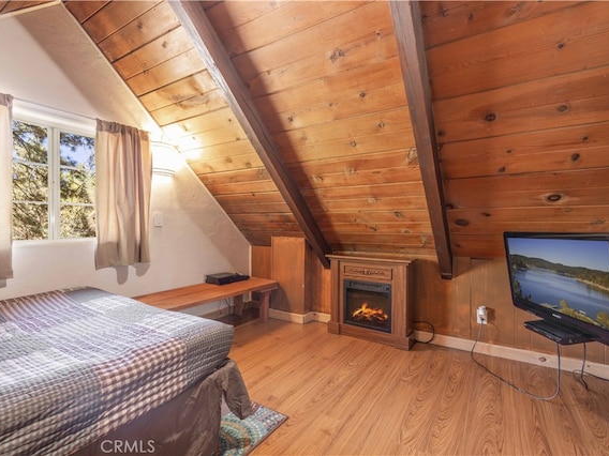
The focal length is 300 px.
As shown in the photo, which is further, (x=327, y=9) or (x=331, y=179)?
(x=331, y=179)

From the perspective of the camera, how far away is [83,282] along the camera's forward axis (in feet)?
8.00

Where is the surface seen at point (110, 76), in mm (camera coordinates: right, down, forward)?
(-1645, -1294, 2583)

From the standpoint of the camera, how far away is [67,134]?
2413 millimetres

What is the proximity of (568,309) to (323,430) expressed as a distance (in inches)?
67.4

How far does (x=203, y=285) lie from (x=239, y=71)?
2.17m

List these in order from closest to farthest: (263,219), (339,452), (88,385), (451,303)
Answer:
(88,385), (339,452), (451,303), (263,219)

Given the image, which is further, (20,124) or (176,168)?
(176,168)

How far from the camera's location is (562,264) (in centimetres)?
183

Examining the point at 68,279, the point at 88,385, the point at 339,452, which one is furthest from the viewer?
the point at 68,279

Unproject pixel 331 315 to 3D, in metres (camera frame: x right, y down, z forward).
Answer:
(0.30, 0.93, 3.15)

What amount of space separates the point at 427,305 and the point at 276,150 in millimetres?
2085

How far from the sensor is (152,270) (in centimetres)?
290

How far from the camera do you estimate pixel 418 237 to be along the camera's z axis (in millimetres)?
2705

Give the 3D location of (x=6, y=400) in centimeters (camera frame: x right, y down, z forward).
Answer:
(-93, 54, 96)

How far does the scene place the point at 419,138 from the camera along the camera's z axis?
1.72m

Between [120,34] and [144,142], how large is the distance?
0.83 metres

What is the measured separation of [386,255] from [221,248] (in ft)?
6.34

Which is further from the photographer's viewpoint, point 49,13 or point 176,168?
point 176,168

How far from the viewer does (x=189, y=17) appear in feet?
5.55

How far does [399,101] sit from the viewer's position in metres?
1.78

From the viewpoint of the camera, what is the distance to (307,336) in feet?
10.0

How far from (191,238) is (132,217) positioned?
69 cm
